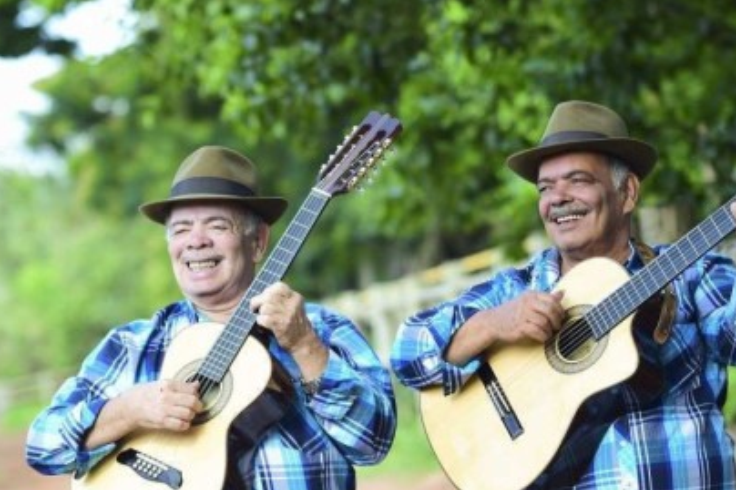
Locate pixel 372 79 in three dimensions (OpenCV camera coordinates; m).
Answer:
(0.02, -0.74, 7.44)

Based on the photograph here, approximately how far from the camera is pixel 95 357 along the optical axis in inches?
149

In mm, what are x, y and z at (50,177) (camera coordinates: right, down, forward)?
(-7405, -1570, 39094)

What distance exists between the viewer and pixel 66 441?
12.0 ft

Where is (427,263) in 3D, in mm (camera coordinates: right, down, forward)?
(896, 275, 25392)

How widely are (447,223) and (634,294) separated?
21.5 ft

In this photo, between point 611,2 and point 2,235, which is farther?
point 2,235

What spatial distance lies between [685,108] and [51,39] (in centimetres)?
1349

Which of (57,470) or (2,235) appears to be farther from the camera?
(2,235)

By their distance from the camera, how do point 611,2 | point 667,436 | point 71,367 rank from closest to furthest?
1. point 667,436
2. point 611,2
3. point 71,367

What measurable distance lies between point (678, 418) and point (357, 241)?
23.2 meters

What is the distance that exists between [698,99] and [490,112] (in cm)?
106

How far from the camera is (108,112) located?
84.7ft

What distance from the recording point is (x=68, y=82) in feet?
78.6

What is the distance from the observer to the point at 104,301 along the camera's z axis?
1401 inches

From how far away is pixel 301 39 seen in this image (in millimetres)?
7283

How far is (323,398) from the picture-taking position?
344 cm

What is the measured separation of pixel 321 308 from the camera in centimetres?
365

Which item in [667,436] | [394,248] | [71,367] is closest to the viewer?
[667,436]

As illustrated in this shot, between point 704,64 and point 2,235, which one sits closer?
point 704,64

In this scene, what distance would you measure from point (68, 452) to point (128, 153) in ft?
74.9

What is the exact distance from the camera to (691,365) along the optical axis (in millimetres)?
3274

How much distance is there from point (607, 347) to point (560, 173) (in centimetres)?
37
